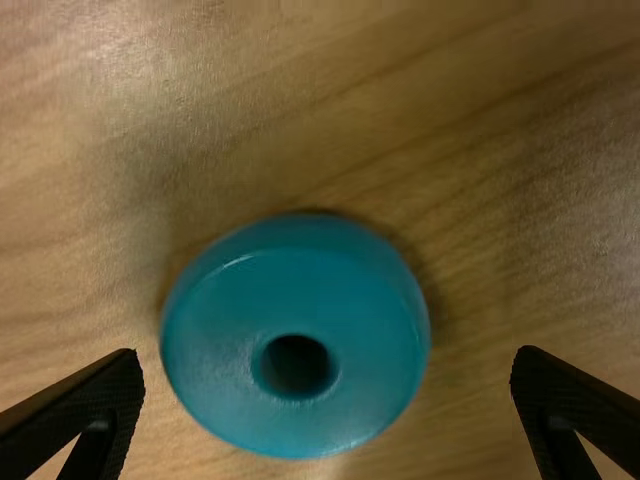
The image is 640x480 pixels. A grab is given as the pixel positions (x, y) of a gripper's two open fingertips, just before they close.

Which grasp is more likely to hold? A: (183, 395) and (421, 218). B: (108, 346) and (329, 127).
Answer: A

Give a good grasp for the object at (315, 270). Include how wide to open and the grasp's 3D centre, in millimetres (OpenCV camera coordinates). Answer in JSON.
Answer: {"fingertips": [[131, 315], [458, 342]], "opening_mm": 82, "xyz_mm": [-6, 23, 97]}

